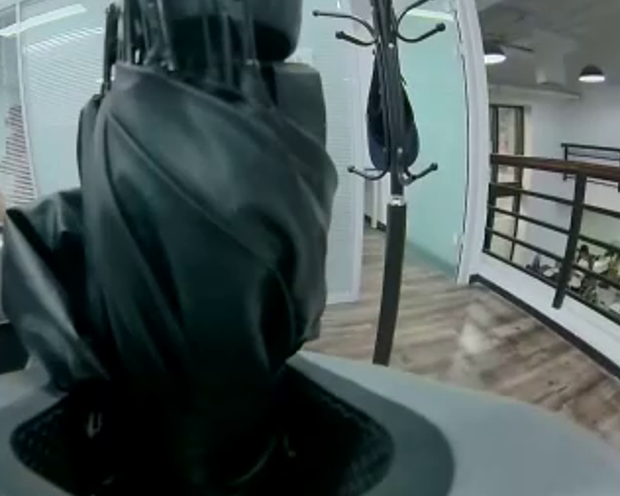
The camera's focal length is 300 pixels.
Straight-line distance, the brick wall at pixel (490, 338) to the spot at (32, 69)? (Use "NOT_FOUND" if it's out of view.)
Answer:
NOT_FOUND
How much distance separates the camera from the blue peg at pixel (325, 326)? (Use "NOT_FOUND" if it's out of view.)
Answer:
NOT_FOUND
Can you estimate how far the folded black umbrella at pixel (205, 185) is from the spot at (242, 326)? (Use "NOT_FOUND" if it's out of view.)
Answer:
3.7 centimeters.
